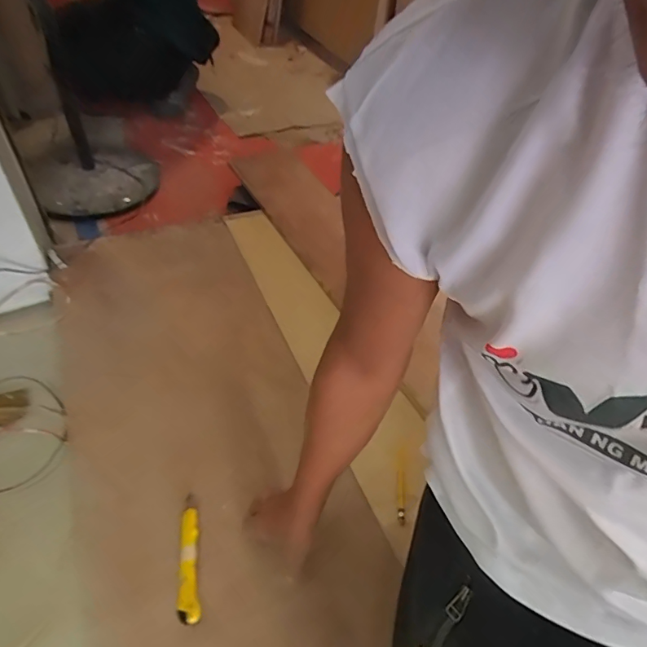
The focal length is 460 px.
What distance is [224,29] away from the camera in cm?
219.5

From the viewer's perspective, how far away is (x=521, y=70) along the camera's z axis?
168 millimetres

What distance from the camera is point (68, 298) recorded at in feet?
3.128

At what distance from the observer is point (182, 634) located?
1.911 feet

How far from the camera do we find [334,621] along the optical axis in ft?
1.975

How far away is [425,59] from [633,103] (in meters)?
0.078

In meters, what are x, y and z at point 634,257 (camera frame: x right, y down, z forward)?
(0.113, -0.024, 0.166)

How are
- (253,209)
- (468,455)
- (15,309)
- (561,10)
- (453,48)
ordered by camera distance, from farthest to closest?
(253,209)
(15,309)
(468,455)
(453,48)
(561,10)

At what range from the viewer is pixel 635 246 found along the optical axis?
0.536 ft

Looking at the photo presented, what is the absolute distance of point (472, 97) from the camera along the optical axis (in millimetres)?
180

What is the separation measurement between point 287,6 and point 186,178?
1.230 metres

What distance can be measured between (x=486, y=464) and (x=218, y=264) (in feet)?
3.376

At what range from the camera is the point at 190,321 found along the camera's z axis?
1.190 m

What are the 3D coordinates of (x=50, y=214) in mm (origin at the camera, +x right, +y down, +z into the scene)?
(-769, -306, 1284)

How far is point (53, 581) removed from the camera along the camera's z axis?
2.191ft

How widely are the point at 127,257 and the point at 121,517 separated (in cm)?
61.7

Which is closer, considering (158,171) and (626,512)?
(626,512)

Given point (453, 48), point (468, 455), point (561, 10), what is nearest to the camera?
point (561, 10)

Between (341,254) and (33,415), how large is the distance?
0.718 meters

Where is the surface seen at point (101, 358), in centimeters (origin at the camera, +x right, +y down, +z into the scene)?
(-49.7, 7.8, 102.2)

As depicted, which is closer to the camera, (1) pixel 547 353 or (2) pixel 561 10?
(2) pixel 561 10

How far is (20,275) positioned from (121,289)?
0.638ft

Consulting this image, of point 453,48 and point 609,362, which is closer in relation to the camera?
point 453,48
